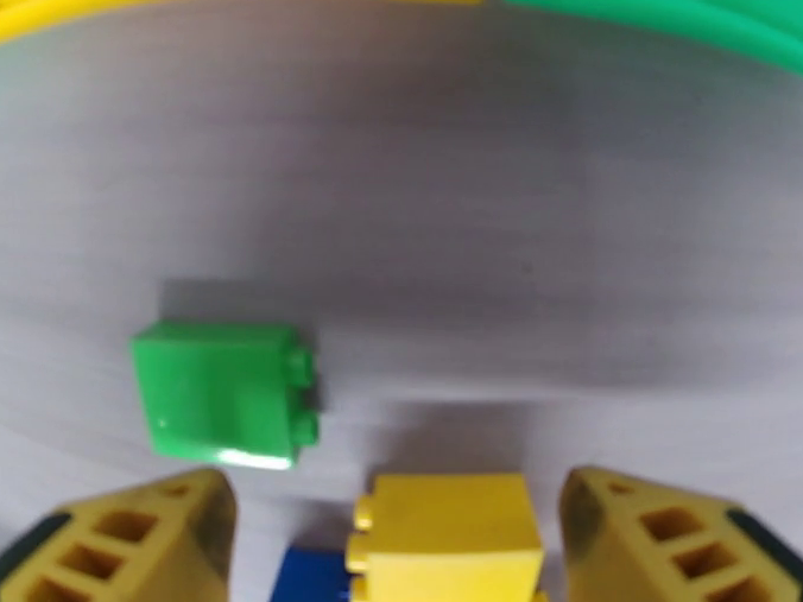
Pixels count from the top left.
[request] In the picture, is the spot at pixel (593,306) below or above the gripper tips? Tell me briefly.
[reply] In the picture, the spot at pixel (593,306) is above the gripper tips.
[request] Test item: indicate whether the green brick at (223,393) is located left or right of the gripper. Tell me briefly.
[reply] Left, no doubt.
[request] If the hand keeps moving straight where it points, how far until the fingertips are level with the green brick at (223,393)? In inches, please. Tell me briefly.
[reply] Around 0.8 inches to go.
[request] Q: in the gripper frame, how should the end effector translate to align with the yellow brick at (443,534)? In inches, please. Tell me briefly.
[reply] Shift 0.3 inches right and 0.6 inches down.
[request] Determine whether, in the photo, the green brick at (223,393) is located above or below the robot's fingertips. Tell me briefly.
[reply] The green brick at (223,393) appears above the robot's fingertips in the photo.
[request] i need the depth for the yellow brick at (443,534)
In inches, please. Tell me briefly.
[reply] Estimated at 3.8 inches.
